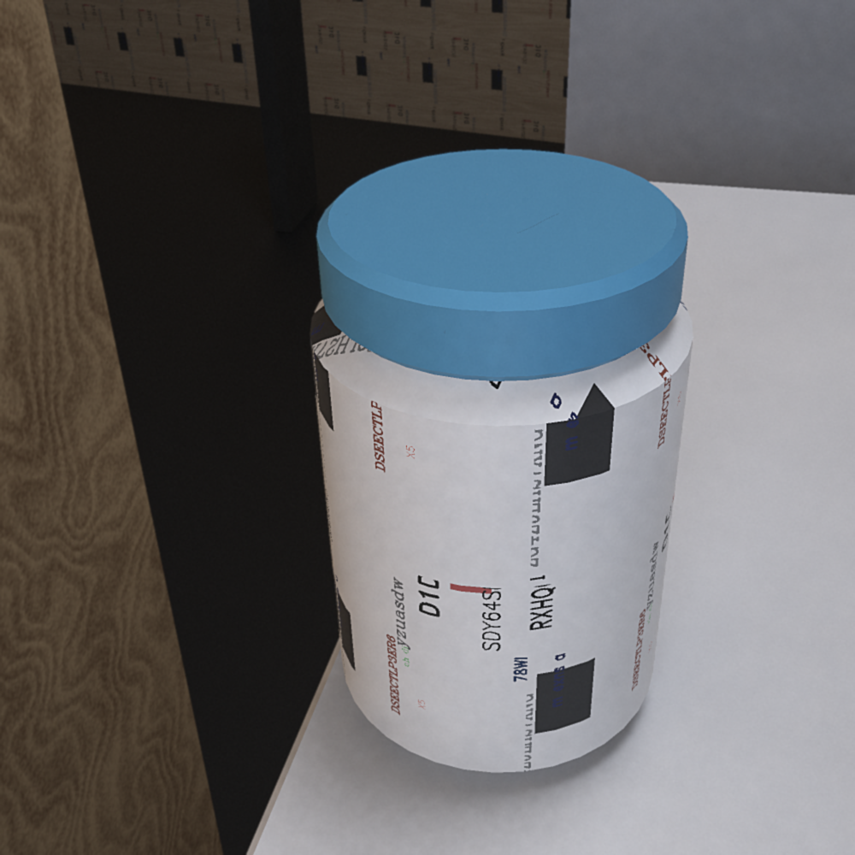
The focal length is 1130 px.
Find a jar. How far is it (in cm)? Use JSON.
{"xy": [500, 447], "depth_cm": 17.2}
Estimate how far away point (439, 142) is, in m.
2.82
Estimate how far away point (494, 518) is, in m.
0.18
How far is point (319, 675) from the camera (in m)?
1.35
